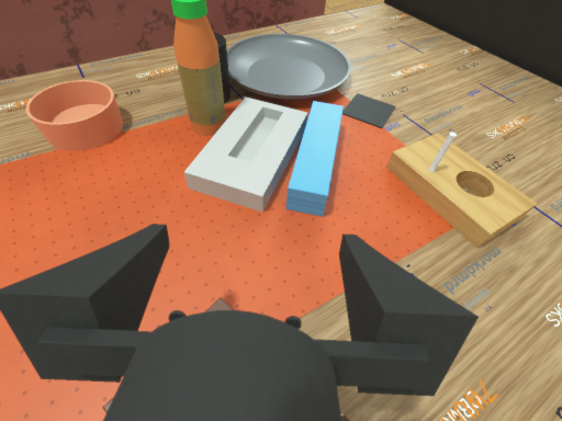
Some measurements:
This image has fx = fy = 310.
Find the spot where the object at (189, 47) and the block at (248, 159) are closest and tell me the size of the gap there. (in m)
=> 0.010
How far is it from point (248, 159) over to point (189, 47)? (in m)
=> 0.117
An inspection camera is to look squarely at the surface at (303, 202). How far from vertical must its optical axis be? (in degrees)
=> 90
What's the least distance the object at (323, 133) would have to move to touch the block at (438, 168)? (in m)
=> 0.060
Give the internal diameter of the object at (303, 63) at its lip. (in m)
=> 0.177
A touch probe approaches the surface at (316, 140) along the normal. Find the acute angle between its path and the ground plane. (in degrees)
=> 90
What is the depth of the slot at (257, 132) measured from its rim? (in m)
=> 0.013
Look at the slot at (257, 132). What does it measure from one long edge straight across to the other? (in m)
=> 0.026
